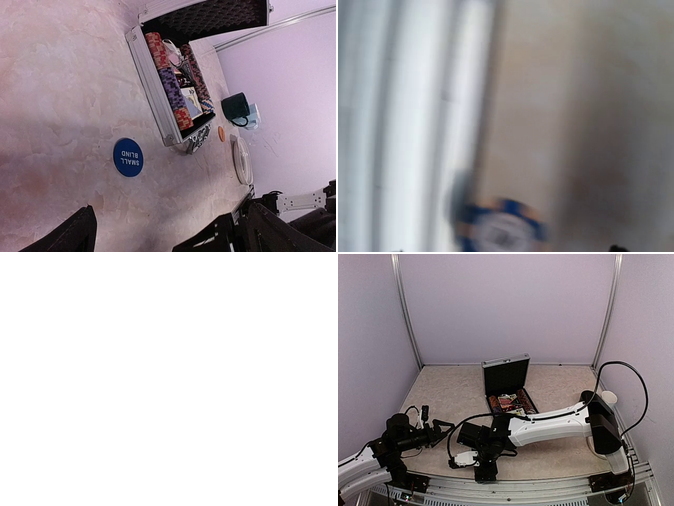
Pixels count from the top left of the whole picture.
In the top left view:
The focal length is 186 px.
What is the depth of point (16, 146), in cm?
12.1
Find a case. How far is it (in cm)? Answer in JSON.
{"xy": [151, 89], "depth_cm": 28.9}
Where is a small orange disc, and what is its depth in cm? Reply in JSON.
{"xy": [221, 133], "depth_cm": 56.1}
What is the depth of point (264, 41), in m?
0.800
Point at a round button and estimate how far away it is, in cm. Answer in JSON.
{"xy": [128, 157], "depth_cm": 22.5}
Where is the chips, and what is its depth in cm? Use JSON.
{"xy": [169, 87], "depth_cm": 29.0}
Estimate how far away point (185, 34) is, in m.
0.403
